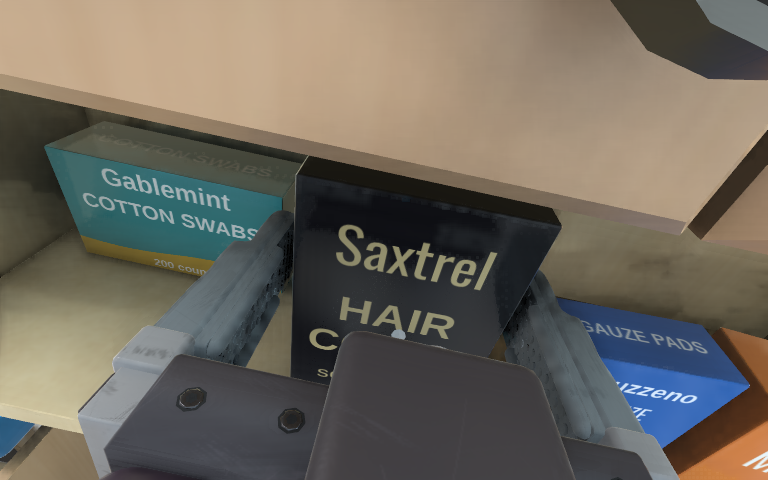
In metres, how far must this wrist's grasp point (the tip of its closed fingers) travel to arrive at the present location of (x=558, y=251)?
0.194

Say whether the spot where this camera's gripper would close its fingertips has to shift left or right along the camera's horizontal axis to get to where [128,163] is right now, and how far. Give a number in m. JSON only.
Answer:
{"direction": "left", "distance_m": 0.165}

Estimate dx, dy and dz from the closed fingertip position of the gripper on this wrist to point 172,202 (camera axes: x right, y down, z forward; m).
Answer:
(-0.145, -0.035, 0.074)

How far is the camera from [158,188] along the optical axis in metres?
0.226

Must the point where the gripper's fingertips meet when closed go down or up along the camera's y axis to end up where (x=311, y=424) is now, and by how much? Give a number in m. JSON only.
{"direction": "down", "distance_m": 0.021}

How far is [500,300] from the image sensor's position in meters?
0.124

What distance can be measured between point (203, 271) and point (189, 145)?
3.57 inches

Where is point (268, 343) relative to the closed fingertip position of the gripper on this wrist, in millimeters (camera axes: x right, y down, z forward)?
(-84, 56, 77)

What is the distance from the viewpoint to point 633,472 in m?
0.068

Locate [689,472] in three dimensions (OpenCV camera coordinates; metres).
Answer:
(0.162, 0.123, 0.190)

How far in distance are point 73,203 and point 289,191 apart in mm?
150

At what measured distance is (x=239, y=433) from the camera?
5.9 cm

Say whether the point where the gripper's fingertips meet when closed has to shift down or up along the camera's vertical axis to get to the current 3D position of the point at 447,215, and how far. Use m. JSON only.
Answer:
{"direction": "up", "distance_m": 0.019}

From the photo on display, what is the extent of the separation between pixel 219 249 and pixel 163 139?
87 mm

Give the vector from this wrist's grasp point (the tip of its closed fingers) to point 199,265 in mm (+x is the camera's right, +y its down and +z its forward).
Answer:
(-143, 7, 104)

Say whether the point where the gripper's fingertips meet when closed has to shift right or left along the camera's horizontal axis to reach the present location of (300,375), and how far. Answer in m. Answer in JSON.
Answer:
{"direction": "left", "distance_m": 0.046}

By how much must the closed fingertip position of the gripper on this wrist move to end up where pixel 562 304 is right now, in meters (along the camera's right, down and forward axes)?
(0.072, 0.018, 0.004)

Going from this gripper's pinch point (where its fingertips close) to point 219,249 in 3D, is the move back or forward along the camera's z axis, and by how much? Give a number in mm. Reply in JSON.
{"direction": "forward", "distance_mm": 93}

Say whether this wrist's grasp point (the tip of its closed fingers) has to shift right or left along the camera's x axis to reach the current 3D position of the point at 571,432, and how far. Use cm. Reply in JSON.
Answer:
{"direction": "right", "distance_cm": 4.1}

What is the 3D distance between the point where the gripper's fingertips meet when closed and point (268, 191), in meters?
0.110
